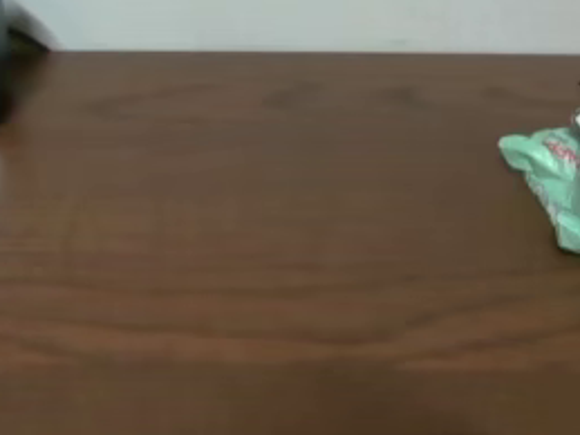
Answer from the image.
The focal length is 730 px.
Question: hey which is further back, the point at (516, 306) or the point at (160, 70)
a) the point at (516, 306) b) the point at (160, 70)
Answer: b) the point at (160, 70)

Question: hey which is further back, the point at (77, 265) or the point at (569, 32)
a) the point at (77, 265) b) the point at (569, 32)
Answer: b) the point at (569, 32)

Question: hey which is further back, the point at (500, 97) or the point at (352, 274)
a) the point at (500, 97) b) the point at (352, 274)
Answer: a) the point at (500, 97)

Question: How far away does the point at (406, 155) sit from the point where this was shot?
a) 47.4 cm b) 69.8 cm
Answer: a) 47.4 cm

